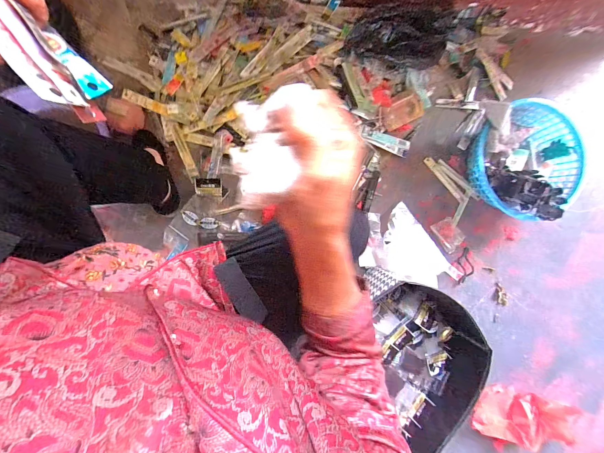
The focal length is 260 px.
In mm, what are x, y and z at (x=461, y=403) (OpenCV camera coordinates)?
(395, 439, 650)

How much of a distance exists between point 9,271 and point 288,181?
324mm

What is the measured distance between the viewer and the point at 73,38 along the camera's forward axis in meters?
0.747

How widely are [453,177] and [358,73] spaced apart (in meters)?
0.418

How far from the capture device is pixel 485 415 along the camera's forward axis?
2.689 feet

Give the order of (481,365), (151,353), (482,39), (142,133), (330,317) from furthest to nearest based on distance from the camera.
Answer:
1. (482,39)
2. (142,133)
3. (481,365)
4. (330,317)
5. (151,353)

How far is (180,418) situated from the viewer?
13.8 cm

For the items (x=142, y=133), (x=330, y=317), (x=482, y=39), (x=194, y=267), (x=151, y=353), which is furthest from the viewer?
(x=482, y=39)

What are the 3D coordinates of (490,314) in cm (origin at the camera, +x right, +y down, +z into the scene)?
(58.7, 27.3, 81.5)

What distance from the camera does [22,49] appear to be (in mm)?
182

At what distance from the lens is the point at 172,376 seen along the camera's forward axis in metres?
0.161

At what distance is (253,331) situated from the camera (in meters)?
0.261

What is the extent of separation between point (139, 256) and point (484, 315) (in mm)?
950

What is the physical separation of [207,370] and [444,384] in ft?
2.387

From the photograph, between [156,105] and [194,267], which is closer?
[194,267]

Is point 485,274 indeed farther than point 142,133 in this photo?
Yes

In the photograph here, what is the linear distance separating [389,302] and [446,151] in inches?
18.83

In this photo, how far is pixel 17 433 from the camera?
114 mm

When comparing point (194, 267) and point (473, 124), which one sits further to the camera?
point (473, 124)

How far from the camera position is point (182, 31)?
0.715 metres

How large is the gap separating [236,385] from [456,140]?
0.864 metres

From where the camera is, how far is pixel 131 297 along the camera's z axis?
0.836 ft

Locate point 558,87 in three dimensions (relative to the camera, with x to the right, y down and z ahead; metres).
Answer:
(0.822, -0.444, 0.840)
